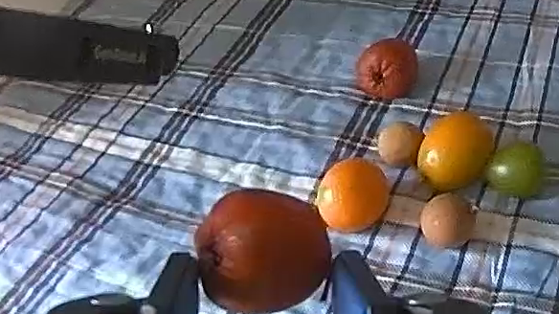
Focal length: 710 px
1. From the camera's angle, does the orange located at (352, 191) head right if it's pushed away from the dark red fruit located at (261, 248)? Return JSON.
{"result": "yes"}
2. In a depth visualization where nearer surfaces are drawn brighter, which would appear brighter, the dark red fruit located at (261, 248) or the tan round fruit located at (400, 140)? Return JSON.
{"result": "the dark red fruit"}
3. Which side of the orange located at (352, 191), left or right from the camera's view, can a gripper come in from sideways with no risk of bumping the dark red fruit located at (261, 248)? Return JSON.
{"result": "right"}
